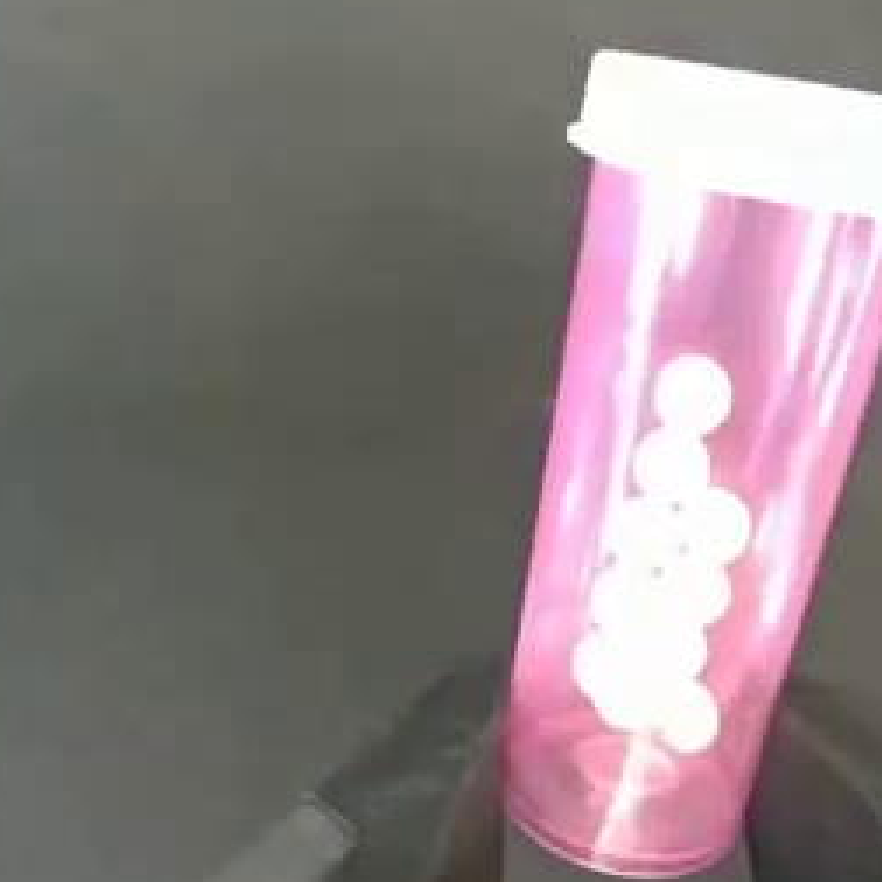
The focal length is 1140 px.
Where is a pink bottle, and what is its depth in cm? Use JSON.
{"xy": [771, 180], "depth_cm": 7.4}
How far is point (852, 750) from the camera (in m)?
0.08
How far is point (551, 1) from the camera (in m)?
0.13
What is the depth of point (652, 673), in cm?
8.8
